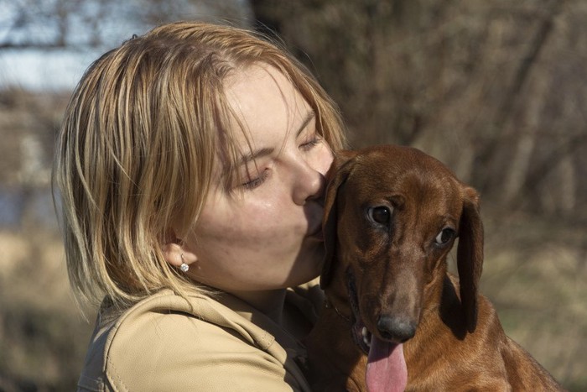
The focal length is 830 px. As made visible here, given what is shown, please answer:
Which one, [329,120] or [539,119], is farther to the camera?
[539,119]

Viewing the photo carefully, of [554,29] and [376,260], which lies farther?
[554,29]

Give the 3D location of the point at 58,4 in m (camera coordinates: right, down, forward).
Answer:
(-1.96, -1.60, 6.90)

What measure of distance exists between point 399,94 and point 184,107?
442cm

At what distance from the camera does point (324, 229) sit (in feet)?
9.14

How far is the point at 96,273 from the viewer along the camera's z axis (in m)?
2.83

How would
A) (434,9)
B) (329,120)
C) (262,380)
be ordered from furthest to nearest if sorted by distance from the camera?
1. (434,9)
2. (329,120)
3. (262,380)

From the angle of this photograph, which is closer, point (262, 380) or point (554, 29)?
point (262, 380)

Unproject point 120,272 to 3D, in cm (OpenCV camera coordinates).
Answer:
(-60, 26, 286)

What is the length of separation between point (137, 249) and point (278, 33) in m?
4.44

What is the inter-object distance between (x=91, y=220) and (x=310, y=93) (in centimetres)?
91

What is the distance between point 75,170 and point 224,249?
0.60 metres

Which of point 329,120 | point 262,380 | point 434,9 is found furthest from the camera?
point 434,9

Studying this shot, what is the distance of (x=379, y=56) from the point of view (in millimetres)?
6805

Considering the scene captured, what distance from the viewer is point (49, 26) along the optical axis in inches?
273

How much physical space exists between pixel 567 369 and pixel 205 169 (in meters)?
5.97

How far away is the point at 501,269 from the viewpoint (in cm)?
823

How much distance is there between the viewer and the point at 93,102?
2.84 meters

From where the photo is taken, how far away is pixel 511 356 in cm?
302

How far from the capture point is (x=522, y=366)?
10.1ft

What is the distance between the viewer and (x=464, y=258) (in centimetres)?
284

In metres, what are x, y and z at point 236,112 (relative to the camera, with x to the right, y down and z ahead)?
(-0.19, -0.27, 2.72)

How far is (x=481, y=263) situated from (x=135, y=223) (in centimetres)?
118
